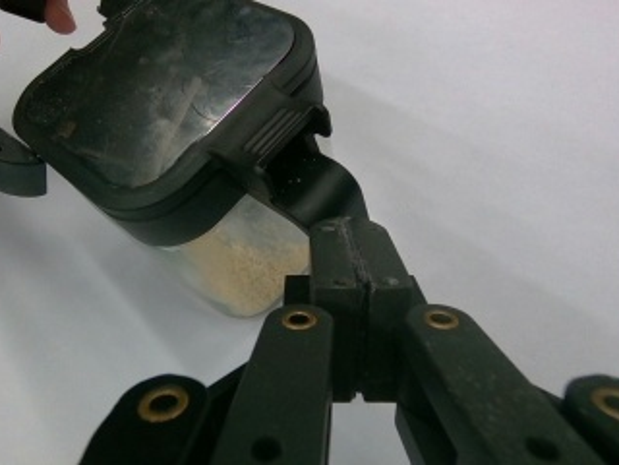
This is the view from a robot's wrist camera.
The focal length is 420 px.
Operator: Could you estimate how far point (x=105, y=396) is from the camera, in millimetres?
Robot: 167 mm
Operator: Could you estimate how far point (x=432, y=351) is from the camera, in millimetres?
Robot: 63 mm
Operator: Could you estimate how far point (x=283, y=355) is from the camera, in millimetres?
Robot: 62 mm
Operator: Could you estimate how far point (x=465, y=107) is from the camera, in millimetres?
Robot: 200 mm
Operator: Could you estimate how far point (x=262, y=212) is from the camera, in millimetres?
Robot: 125 mm
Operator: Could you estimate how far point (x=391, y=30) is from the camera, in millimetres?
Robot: 240 mm
